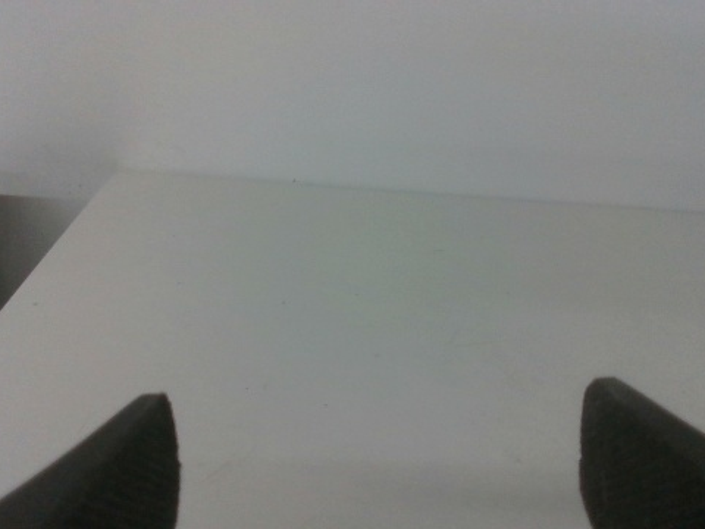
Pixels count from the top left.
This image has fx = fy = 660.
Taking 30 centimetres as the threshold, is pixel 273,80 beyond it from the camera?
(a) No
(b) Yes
b

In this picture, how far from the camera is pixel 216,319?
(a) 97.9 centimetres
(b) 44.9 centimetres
b

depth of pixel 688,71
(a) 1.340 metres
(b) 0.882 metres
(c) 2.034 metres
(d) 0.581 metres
d

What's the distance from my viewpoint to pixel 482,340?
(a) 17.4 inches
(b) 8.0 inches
a

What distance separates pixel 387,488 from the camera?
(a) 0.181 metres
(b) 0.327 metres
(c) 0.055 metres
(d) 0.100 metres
b

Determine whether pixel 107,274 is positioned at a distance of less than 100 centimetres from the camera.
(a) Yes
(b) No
a

